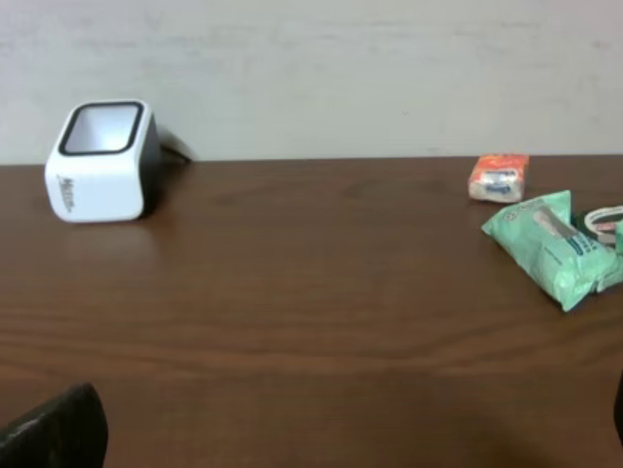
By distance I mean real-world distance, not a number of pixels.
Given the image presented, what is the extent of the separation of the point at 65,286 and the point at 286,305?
0.185 metres

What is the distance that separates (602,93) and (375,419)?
0.481 meters

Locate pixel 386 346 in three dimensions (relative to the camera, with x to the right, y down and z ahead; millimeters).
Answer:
(51, 76, 335)

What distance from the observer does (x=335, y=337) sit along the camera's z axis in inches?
13.70

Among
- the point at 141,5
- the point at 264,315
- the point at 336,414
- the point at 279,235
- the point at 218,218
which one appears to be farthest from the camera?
the point at 141,5

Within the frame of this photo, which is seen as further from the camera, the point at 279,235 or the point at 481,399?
the point at 279,235

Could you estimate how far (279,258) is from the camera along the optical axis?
435mm

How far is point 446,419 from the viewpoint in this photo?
283mm

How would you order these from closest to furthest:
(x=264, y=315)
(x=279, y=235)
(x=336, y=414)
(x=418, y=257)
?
(x=336, y=414) → (x=264, y=315) → (x=418, y=257) → (x=279, y=235)

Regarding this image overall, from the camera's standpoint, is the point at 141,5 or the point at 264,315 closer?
the point at 264,315

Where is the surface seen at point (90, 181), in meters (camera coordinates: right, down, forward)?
(-0.205, -0.049, 0.482)

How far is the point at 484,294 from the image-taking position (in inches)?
14.80

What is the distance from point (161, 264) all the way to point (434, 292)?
0.758 ft

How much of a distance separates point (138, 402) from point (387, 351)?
0.160 metres

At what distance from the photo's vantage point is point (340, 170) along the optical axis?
0.583 meters

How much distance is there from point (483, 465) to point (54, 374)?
0.271 meters

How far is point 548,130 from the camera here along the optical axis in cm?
57.8

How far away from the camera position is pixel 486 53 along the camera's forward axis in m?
0.541

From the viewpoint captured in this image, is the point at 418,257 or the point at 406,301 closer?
the point at 406,301

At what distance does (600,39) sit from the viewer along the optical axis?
1.714 ft

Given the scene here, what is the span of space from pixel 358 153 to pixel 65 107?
349 millimetres

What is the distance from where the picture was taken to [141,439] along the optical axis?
0.946 ft

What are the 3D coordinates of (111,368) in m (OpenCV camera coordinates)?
(-0.130, 0.088, 0.338)
